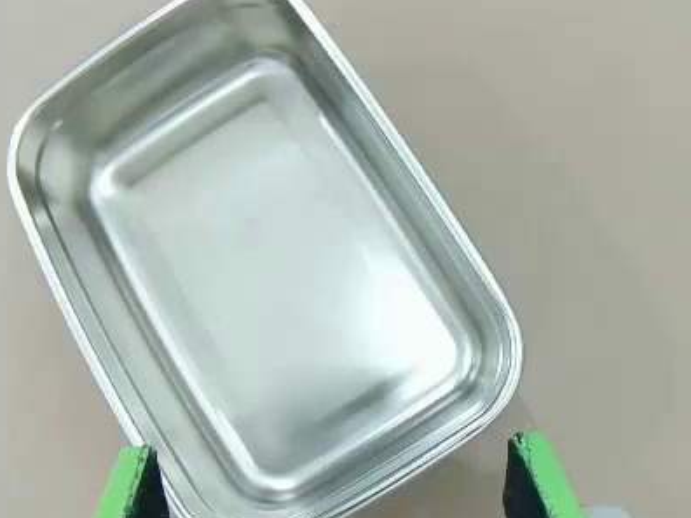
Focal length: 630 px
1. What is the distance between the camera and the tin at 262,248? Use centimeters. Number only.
25.6
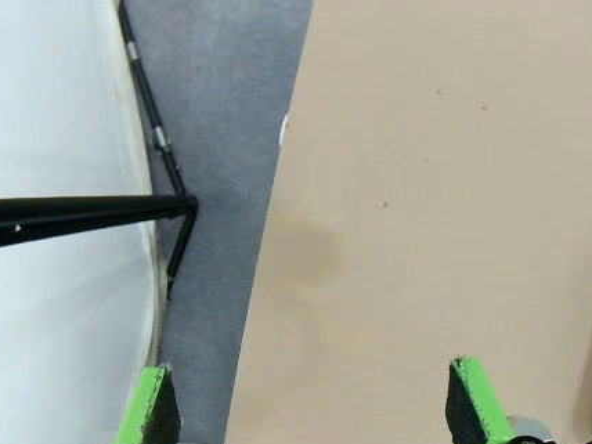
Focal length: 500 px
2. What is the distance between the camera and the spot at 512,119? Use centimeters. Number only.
32.8
